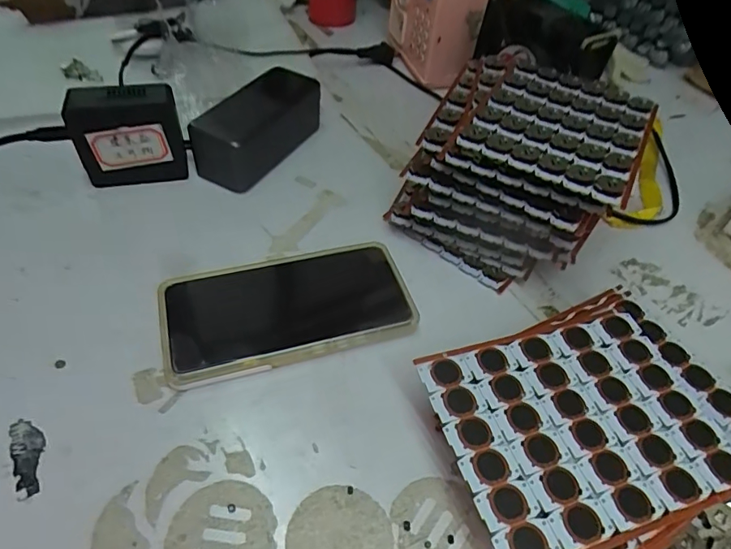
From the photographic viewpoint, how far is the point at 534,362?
0.287 m

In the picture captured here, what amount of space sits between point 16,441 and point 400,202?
0.302 metres

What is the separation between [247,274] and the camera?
34.9 centimetres

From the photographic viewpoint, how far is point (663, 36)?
2.148 feet

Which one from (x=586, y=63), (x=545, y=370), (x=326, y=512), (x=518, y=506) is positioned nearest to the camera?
(x=518, y=506)

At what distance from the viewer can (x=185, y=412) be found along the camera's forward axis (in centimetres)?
28.7

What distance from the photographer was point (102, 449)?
0.270 meters

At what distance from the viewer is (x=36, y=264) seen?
14.02 inches

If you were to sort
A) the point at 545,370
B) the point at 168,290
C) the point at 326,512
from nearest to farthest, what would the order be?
the point at 326,512 < the point at 545,370 < the point at 168,290

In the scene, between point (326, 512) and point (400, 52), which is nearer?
point (326, 512)

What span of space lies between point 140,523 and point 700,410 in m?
0.312

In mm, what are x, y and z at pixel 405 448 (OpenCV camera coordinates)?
(23, 102, 284)

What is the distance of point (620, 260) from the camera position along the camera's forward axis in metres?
0.407

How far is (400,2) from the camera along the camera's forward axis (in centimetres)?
59.7

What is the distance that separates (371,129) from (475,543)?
0.387 meters

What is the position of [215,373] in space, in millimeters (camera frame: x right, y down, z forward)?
(-91, 60, 293)

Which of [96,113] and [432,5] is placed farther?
[432,5]

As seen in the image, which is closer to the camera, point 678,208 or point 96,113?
point 96,113

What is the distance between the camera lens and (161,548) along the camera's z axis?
0.791ft

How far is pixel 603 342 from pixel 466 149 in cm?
15.1

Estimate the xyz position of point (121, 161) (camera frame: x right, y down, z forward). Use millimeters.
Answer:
(-199, -92, 394)

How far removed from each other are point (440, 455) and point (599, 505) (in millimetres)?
85

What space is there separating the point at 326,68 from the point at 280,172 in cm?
20.0
